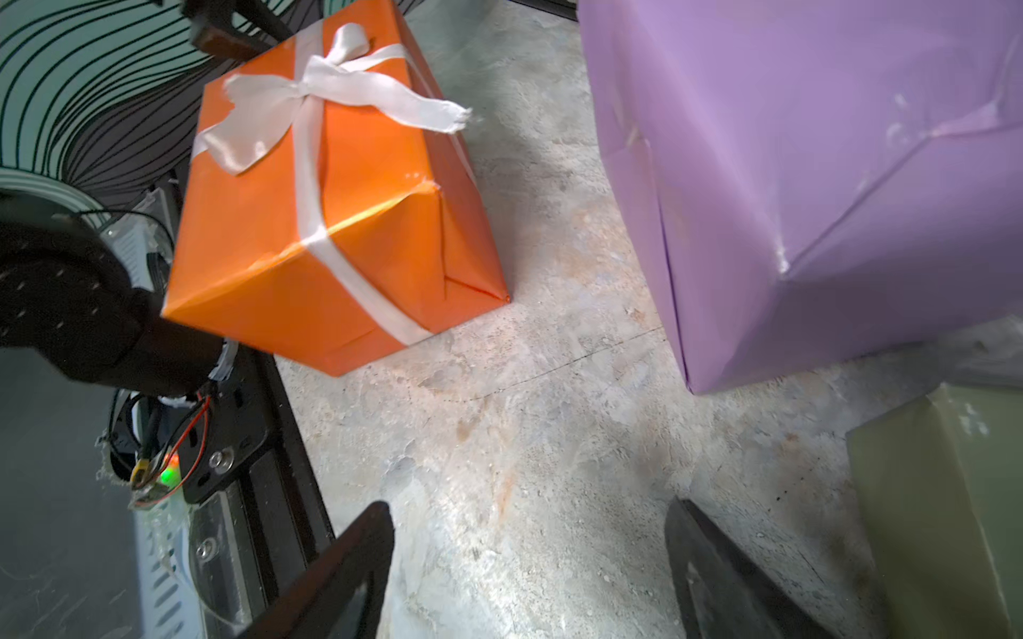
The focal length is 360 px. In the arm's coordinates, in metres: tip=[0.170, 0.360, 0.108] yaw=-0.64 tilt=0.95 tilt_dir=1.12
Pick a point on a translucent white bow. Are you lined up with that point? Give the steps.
Translucent white bow: at (326, 95)
Where the gripper would land if lowered straight down: (573, 513)
Gap right in the picture ≈ -0.096 m
Gap up in the picture ≈ 0.173 m
Picture right, in the arm's axes = (cos(yaw), sin(yaw)) = (cos(-0.64), sin(-0.64)) = (0.802, -0.597)
Picture up, in the arm's axes = (-sin(yaw), cos(yaw)) = (0.597, 0.802)
Move = gap right · picture right + gap up · picture up = -0.096 · (0.802, -0.597) + 0.173 · (0.597, 0.802) = (0.026, 0.196) m
Goal = tip + move = (0.170, 0.360) + (0.026, 0.196) = (0.196, 0.556) m
Distance to move = √(0.026² + 0.196²) = 0.198 m
Lined up (within 0.02 m)? 0.198 ≥ 0.02, so no
